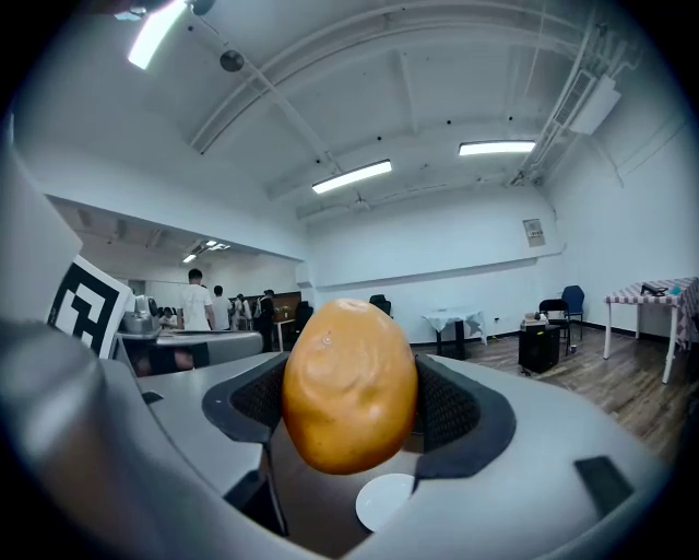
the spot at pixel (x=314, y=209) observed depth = 403 cm
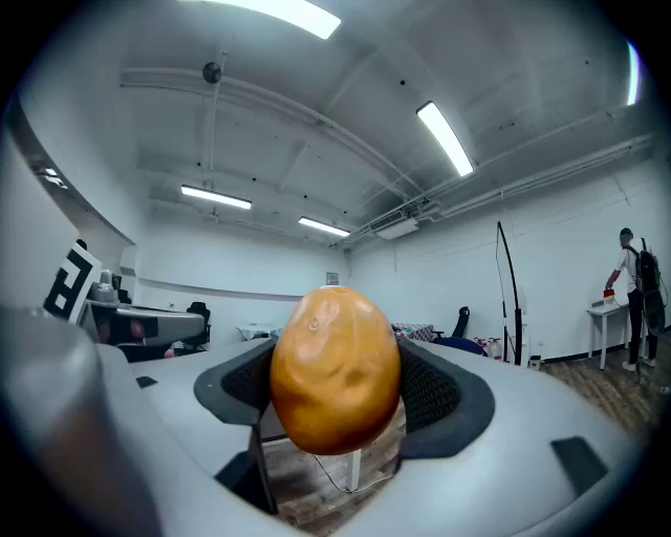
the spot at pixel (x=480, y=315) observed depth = 240 cm
